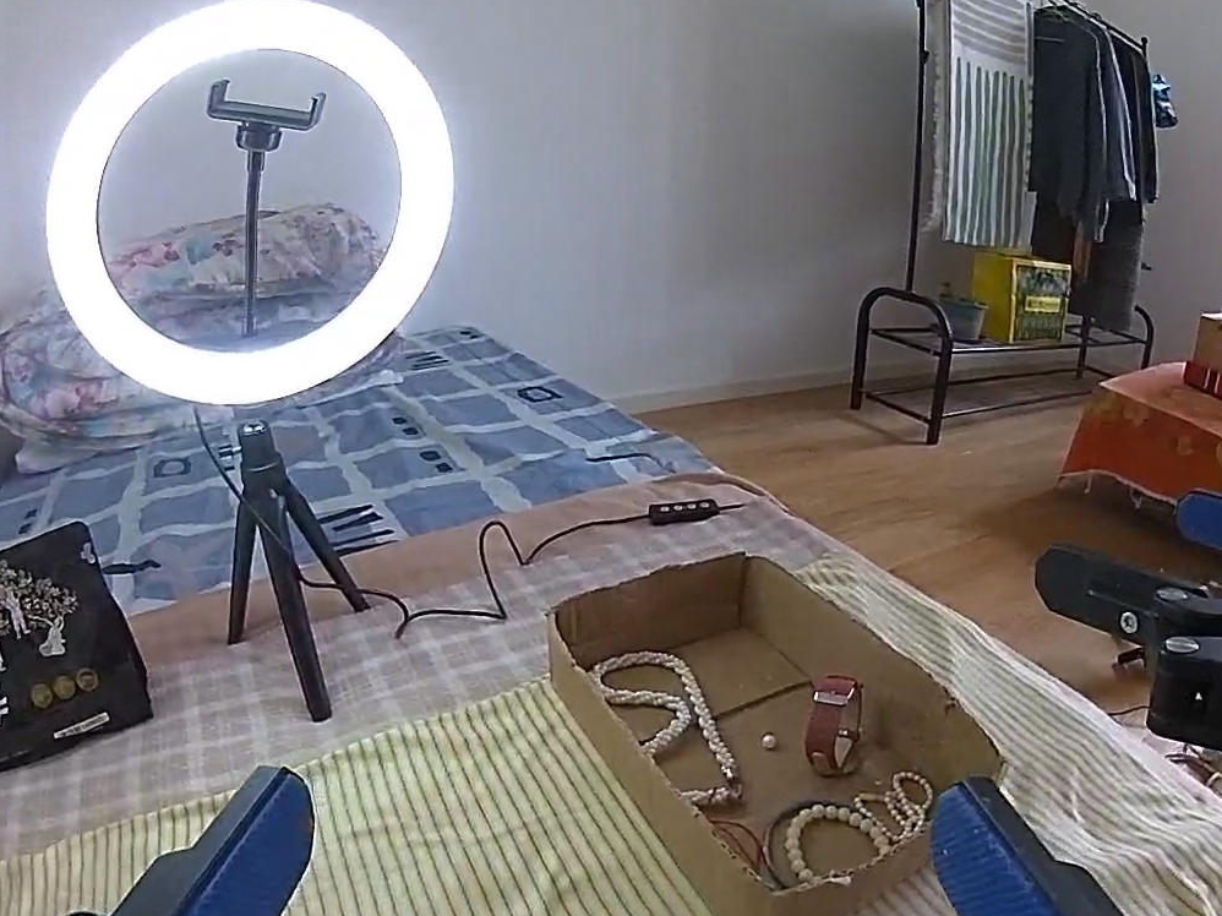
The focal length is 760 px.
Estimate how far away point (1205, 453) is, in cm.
125.8
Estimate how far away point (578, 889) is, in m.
0.36
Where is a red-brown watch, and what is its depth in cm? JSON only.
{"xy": [833, 728], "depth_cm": 39.7}
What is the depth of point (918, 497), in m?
1.58
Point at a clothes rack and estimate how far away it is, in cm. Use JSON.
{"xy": [1057, 385], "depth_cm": 247.7}
